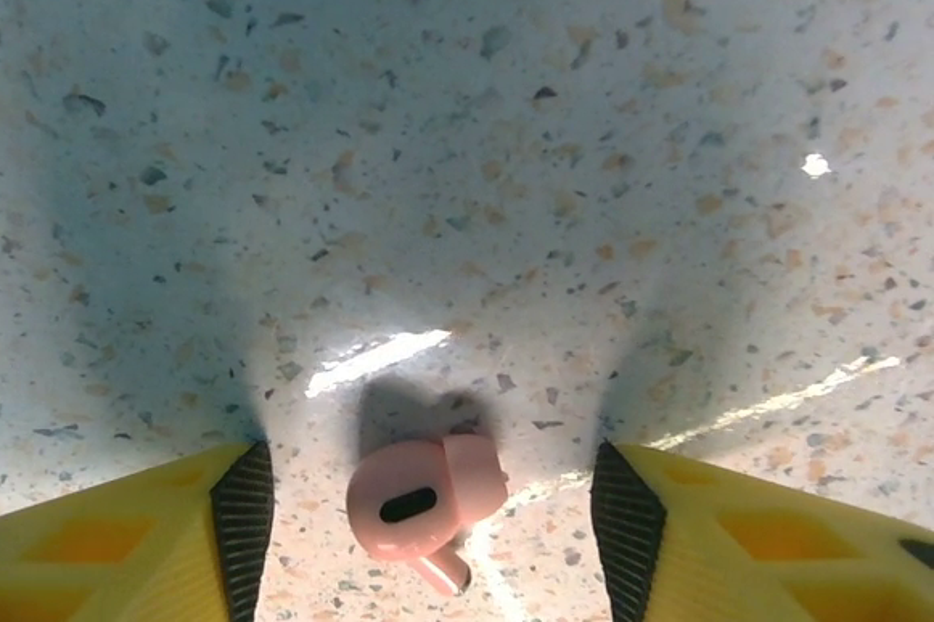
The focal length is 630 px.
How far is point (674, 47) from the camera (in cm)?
6.8
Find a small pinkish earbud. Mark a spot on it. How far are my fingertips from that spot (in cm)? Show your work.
Where the fingertips would meet: pixel (431, 476), depth: about 9.3 cm
Small pinkish earbud: pixel (417, 492), depth: about 8.4 cm
Ahead = object depth - fingertip depth = 8.4 - 9.3 = -0.9 cm
Right of the fingertips: about -0.2 cm
Down from the fingertips: about -0.1 cm
Distance = sqrt(ahead^2 + right^2 + down^2) = sqrt((-0.9)^2 + (-0.2)^2 + (-0.1)^2) = 0.9 cm
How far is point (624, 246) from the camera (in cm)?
7.9
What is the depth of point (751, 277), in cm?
8.1
